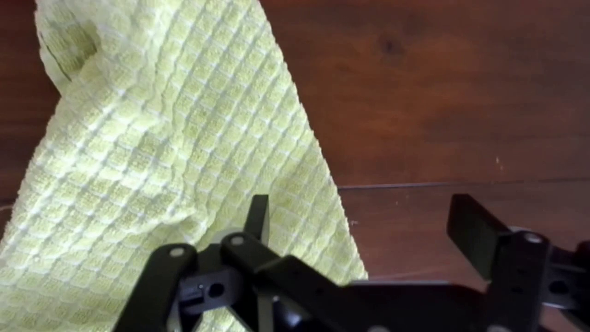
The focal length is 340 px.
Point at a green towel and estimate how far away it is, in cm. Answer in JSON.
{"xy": [179, 136], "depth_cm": 17.1}
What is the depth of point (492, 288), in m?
0.084
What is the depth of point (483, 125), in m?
0.253
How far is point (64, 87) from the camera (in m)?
0.159
